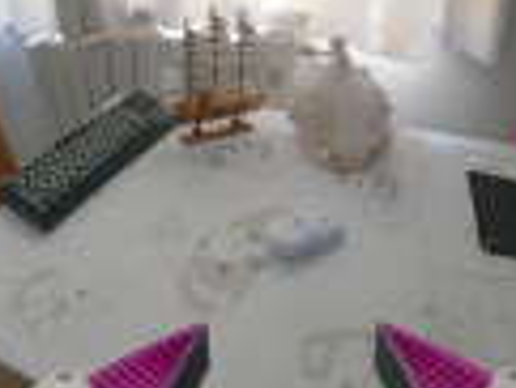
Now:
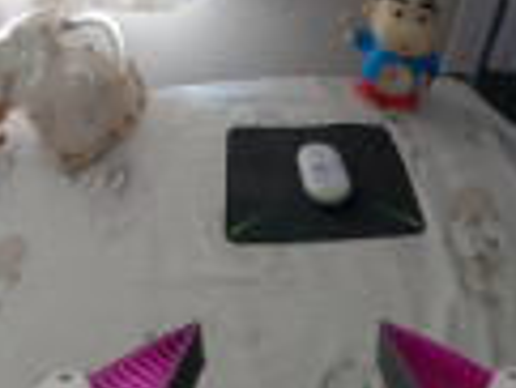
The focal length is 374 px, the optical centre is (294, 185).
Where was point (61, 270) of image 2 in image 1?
[342, 246]
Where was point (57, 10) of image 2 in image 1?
[297, 34]
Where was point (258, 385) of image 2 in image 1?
[510, 355]
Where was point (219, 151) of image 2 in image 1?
[463, 185]
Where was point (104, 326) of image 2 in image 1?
[389, 295]
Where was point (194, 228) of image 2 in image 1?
[455, 236]
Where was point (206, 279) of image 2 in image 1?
[470, 273]
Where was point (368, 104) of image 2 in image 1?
out of view
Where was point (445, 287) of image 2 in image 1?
out of view
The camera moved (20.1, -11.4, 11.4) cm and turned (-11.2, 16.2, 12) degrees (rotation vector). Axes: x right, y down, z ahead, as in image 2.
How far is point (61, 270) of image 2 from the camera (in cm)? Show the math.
Match in image 1: (342, 246)
Lens distortion: too large to triangulate
Depth by eye ≈ 36.2 cm
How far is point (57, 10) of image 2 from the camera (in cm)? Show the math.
Match in image 1: (297, 34)
Lens distortion: too large to triangulate
Depth by eye ≈ 60.7 cm
